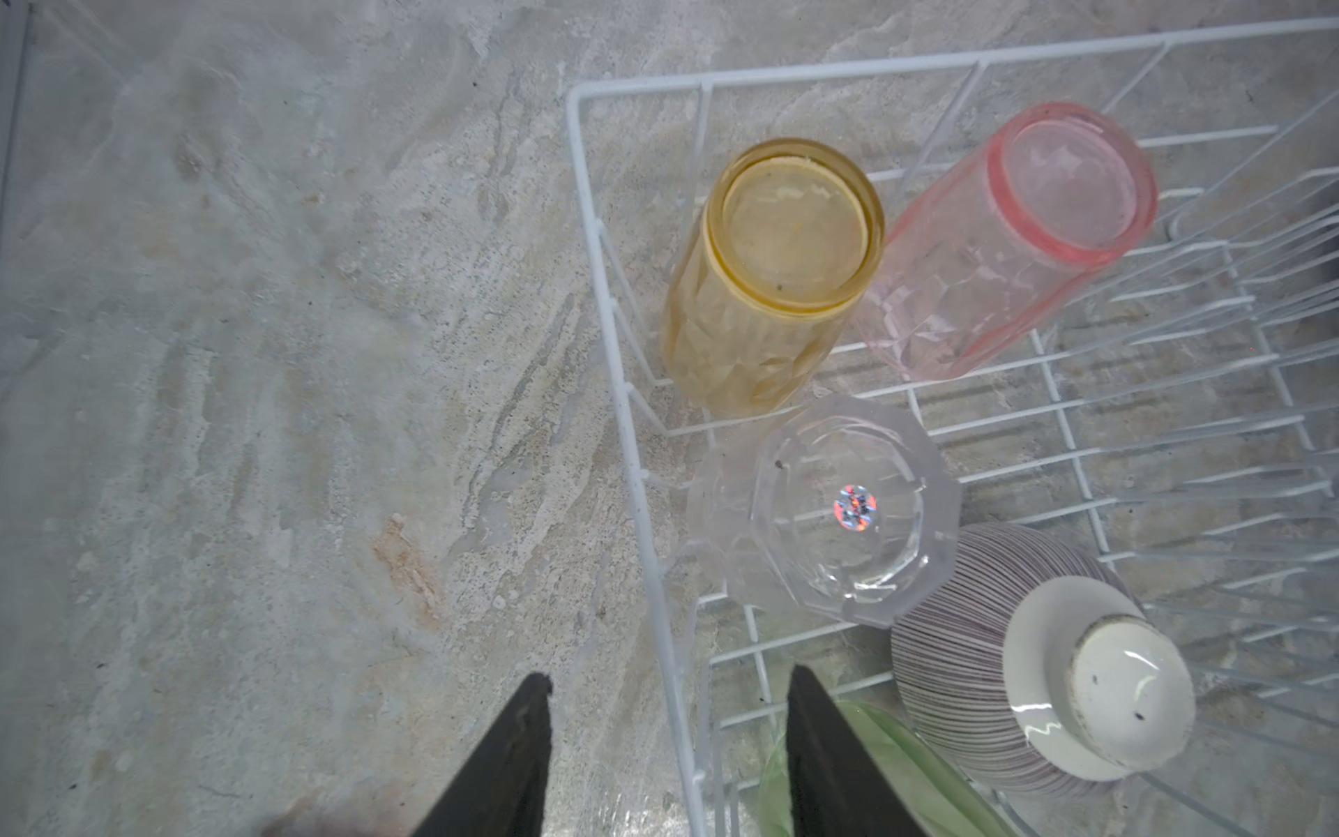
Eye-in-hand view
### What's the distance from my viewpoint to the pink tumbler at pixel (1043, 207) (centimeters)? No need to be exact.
It's 17 cm away.

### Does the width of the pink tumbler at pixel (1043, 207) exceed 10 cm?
Nope

